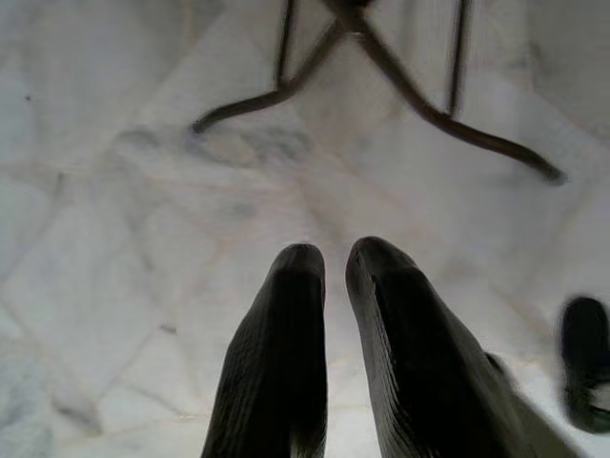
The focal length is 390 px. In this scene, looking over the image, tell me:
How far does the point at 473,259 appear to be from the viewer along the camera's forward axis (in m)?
0.65

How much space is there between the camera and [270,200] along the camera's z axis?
2.343 feet

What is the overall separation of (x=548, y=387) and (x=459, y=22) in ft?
1.88

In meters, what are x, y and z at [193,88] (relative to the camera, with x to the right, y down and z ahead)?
(-0.239, -0.297, 0.799)

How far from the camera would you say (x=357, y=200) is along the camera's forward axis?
68.5 cm

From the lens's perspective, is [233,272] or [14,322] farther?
[14,322]

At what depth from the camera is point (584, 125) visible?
2.123ft

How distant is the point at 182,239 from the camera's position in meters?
0.75

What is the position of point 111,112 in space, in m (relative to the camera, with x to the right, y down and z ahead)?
(-0.420, -0.254, 0.818)

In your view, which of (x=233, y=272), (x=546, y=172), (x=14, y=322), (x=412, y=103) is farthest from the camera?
(x=14, y=322)

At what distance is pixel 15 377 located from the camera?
80.0 centimetres

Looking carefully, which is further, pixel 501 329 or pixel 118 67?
pixel 118 67

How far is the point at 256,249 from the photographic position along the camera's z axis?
0.71m

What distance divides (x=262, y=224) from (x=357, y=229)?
6.84 inches

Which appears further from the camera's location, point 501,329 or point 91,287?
point 91,287

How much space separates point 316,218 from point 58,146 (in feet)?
1.95

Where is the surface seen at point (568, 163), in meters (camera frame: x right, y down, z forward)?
(0.432, -0.113, 0.641)

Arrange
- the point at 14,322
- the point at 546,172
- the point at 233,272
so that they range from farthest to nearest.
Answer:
the point at 14,322
the point at 233,272
the point at 546,172

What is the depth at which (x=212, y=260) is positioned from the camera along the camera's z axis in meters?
0.73

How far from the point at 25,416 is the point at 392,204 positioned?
84.1 centimetres

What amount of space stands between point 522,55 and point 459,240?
0.35m

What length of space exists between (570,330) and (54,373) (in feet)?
3.13

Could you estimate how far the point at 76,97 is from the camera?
2.725 feet
